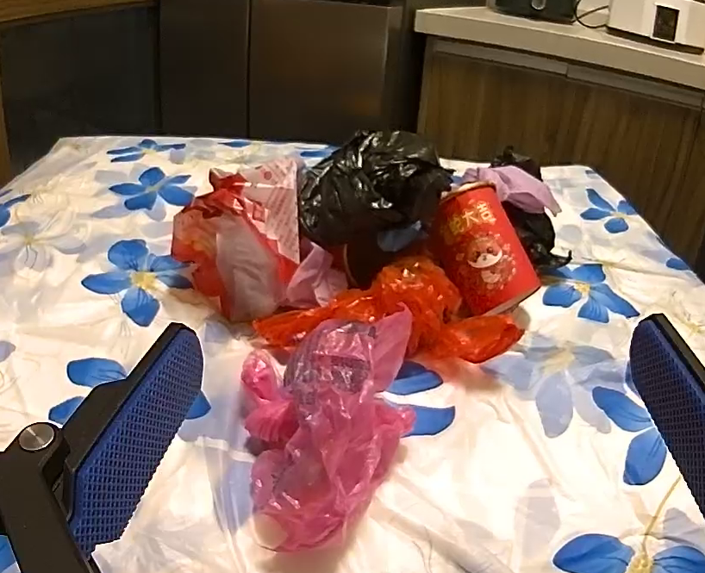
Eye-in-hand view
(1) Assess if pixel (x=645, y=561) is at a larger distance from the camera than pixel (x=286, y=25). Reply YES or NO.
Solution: NO
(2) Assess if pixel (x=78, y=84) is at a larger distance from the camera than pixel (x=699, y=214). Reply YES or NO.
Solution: YES
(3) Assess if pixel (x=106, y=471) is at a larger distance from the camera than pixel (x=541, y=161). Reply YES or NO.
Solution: NO
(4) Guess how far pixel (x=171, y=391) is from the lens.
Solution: Around 4.1 inches
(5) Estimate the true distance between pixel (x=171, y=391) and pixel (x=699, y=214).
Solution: Around 44.6 inches
